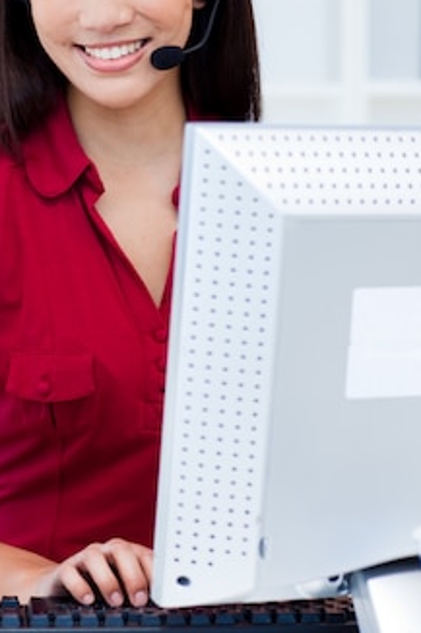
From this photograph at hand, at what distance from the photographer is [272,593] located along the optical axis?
129cm

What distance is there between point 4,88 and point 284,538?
2.64ft

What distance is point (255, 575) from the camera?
1.28m

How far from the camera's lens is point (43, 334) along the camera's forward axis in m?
1.86

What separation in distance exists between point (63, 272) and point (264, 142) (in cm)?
68

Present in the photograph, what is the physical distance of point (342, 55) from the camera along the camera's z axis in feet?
9.49

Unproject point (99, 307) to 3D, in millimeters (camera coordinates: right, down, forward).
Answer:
(-113, -9, 1874)

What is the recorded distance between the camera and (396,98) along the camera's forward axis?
303cm

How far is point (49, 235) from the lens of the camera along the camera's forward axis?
1889 mm

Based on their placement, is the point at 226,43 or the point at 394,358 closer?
the point at 394,358

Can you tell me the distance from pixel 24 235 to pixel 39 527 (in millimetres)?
299

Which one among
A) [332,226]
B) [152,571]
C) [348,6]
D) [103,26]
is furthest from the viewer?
[348,6]

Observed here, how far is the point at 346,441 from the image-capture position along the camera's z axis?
1.27m

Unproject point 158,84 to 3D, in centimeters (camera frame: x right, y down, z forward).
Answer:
(-6, -25, 196)

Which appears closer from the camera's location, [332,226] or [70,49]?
[332,226]

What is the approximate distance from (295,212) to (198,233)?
0.22 feet

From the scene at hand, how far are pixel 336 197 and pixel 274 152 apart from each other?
0.05 m

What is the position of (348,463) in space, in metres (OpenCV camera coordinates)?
(0.10, 0.10, 1.28)

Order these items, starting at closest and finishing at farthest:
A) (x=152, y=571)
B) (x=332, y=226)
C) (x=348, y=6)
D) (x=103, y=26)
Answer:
(x=332, y=226)
(x=152, y=571)
(x=103, y=26)
(x=348, y=6)

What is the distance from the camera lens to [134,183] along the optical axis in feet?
6.40

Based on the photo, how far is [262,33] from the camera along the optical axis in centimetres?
304

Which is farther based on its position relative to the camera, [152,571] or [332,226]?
[152,571]

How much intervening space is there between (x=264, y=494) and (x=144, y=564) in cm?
26
